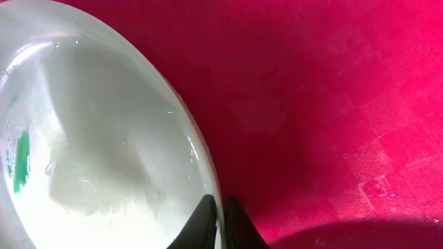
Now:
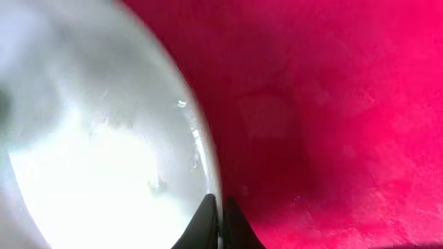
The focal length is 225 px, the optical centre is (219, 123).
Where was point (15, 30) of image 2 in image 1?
out of view
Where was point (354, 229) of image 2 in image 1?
[294, 212]
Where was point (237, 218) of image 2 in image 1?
on the gripper
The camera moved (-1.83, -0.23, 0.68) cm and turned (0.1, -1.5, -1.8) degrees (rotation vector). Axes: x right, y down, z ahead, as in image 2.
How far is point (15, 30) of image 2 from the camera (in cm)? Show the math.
Same point in image 1: out of view, so can't triangulate
Depth ≈ 12.2 cm
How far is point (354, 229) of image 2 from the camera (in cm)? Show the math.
Same point in image 1: (294, 212)
Lens distortion: small
Corrected for the turn = (294, 212) rotated by (-0.1, 1.5, 1.8) degrees = (298, 216)
Parallax in x = 298 - 354 = -56 px
Pixels from centre = 298 - 219 = 79 px
Depth = (focal length · move right - pixels from centre · move ahead) / parallax = (225 · (-1.83) - 79 · 0.68) / (-56) = (-411.75 - 53.72) / (-56) = -465.47 / (-56) = 8.3 cm
